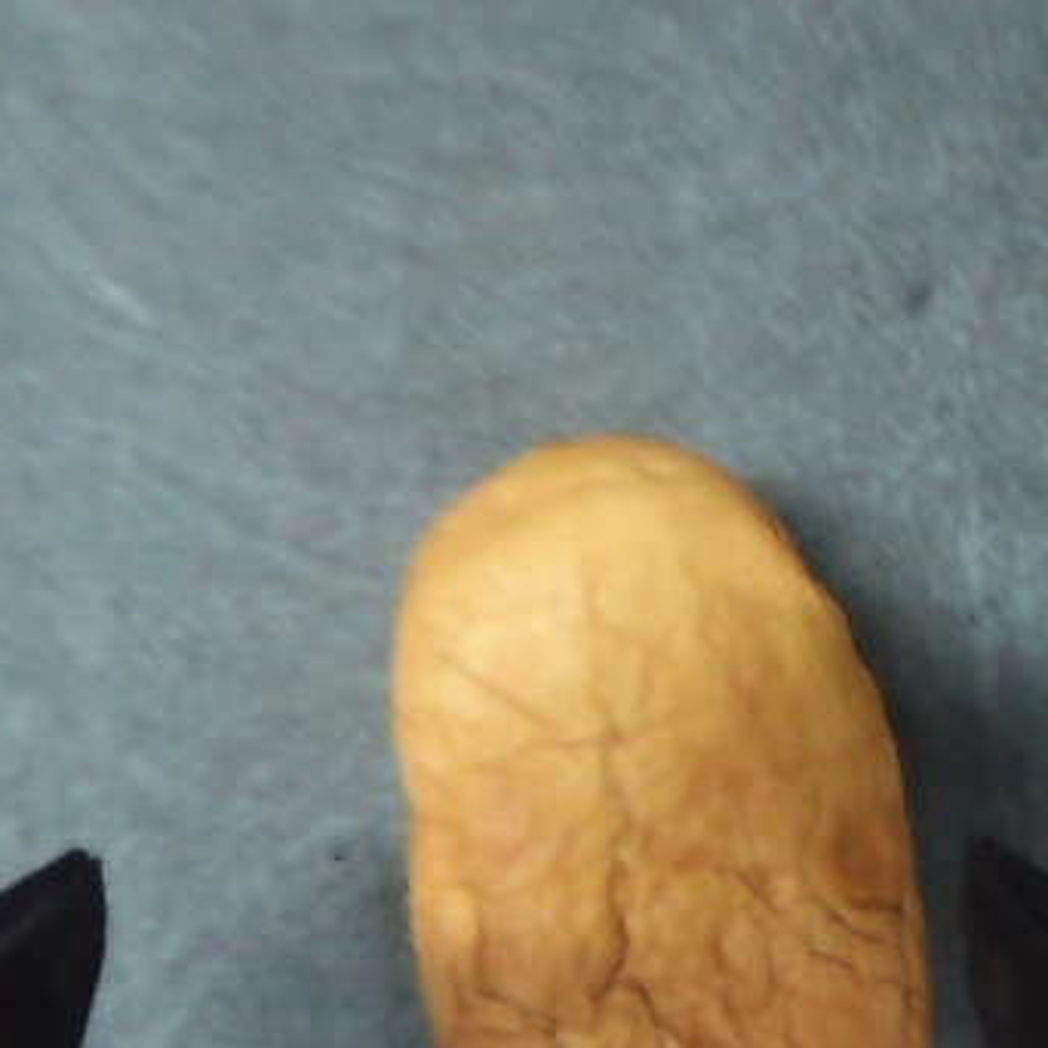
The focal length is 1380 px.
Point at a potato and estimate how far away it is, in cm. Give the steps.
Position in the image: (665, 905)
Endpoints: (411, 897), (913, 855)
Size in pixels = √((913 − 411)² + (897 − 855)²) = 504 px
Physical size ≈ 5.0 cm
Depth = focal length × physical size ÷ size in pixels = 1380 × 5.0 ÷ 504 = 13.7 cm
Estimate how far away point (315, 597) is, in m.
0.169
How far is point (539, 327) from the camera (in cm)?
16.9
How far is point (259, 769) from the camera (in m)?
0.169
